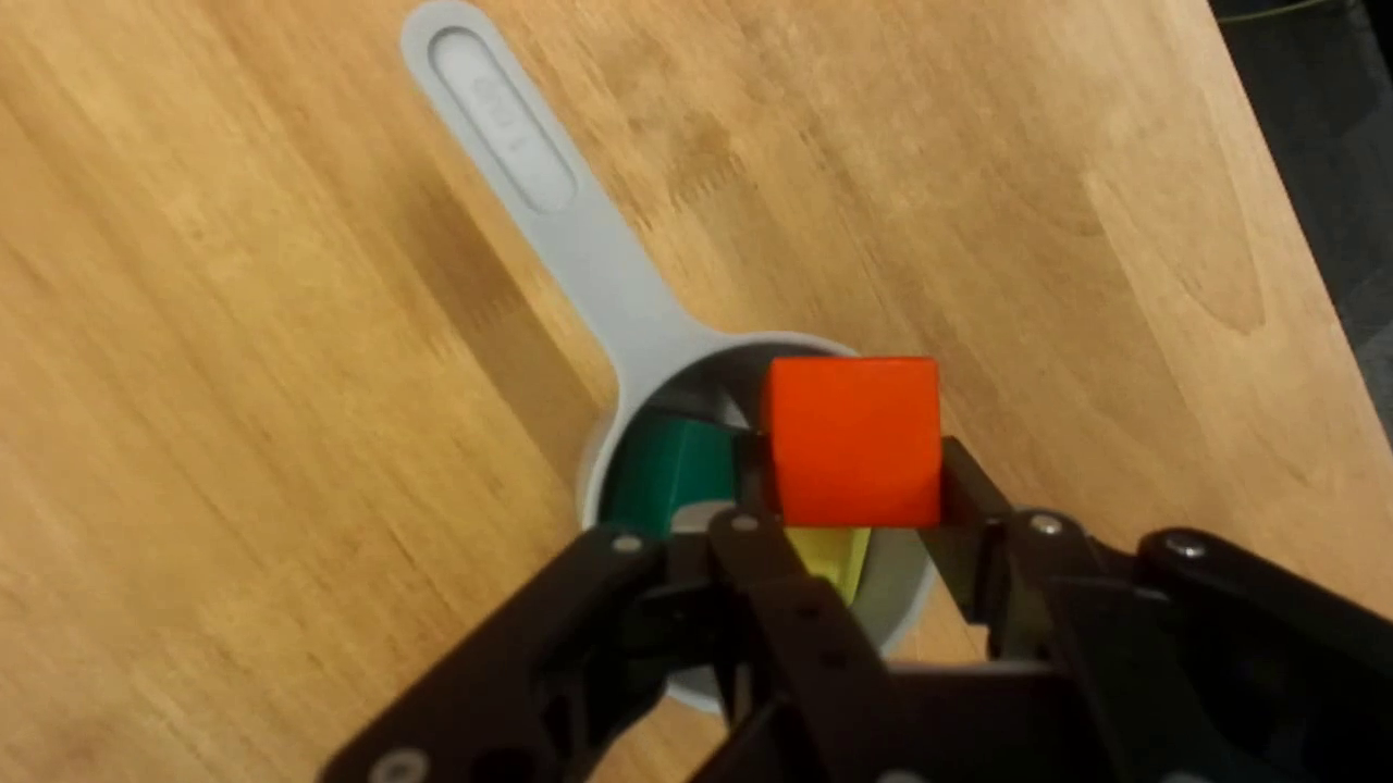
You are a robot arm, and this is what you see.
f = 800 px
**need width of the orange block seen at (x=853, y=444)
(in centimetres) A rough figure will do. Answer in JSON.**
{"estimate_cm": 3}

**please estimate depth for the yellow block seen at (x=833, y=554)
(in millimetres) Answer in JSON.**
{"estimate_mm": 178}

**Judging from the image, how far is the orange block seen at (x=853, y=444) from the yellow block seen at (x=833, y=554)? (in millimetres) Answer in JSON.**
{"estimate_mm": 39}

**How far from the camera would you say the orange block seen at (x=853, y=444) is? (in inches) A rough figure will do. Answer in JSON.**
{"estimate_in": 6}

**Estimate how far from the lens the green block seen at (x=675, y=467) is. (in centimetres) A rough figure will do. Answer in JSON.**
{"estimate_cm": 18}

